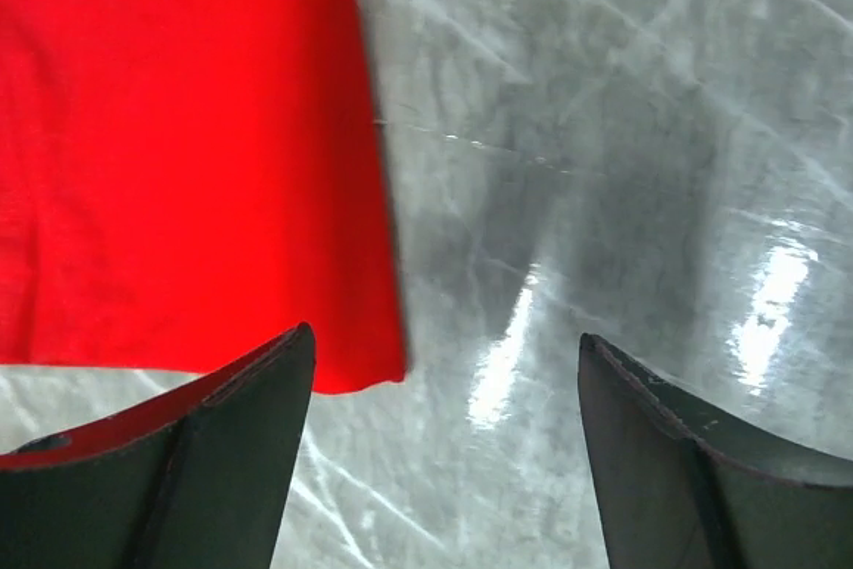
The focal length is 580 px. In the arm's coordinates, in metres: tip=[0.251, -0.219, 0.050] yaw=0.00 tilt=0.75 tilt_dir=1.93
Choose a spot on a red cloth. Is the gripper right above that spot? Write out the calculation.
Red cloth: pixel (193, 210)
Spot straight below the gripper: (489, 310)
Gap right in the picture ≈ -0.108 m
Gap up in the picture ≈ 0.030 m
Picture right, in the arm's axes = (cos(yaw), sin(yaw)) = (cos(0.00), sin(0.00)) = (1.000, 0.000)
Picture up, in the arm's axes = (-sin(yaw), cos(yaw)) = (0.000, 1.000)
Move = gap right × picture right + gap up × picture up = -0.108 × (1.000, 0.000) + 0.030 × (0.000, 1.000) = (-0.108, 0.030) m
Target = tip + move = (0.251, -0.219) + (-0.108, 0.030) = (0.143, -0.189) m
Distance to move = √((-0.108)² + 0.030²) = 0.112 m
Lined up (within 0.02 m)? 0.112 ≥ 0.02, so no
